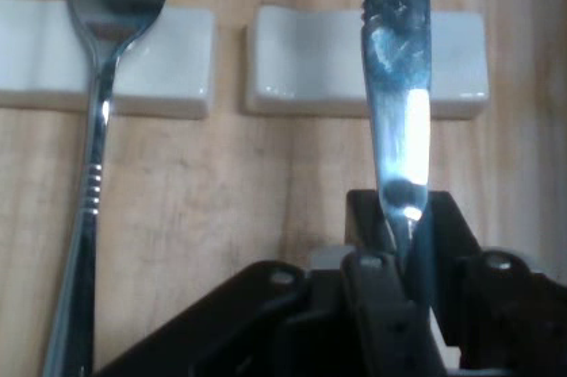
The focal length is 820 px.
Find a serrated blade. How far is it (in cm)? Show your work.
Pixel: (395, 31)
Edges: (362, 23), (429, 21)
Apparent span = √((429 - 362)² + (23 - 21)²) = 67 px
Physical span ≈ 1.4 cm
Depth = focal length × physical span / apparent span = 820 × 1.4 / 67 = 17.1 cm
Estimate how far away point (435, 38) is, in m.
0.258
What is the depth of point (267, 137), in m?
0.263
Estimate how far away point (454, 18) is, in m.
0.262
